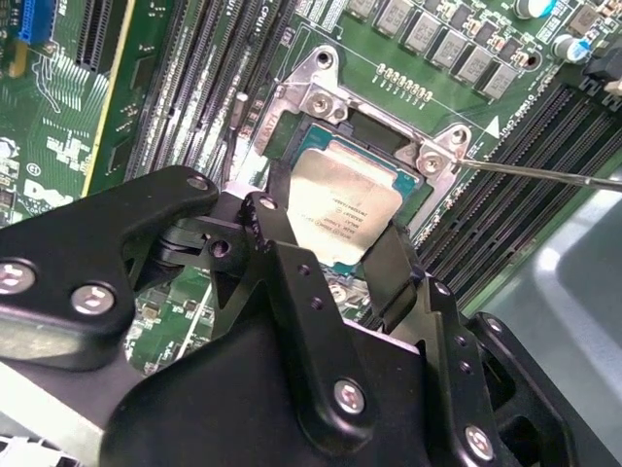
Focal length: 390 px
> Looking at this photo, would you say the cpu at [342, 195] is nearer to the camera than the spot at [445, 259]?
yes
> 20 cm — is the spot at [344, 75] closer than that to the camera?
yes
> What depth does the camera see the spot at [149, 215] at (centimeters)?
about 8.4 cm
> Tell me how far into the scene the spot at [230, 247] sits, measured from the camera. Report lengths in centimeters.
about 10.6 cm
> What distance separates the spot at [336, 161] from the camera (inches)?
about 5.5 in
